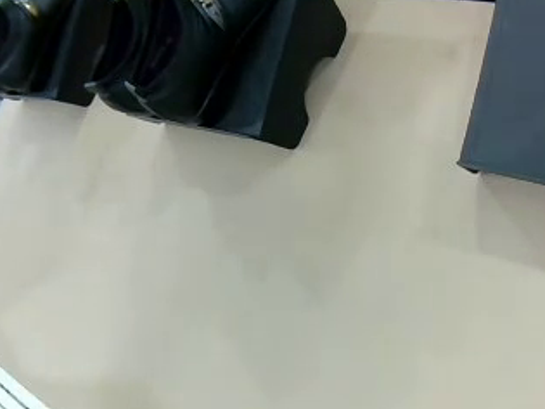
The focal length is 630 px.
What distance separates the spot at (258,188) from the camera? Roughly 67.6 centimetres.
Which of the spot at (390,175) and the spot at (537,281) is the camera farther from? The spot at (390,175).
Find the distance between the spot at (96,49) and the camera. Roughly 91.1 centimetres.
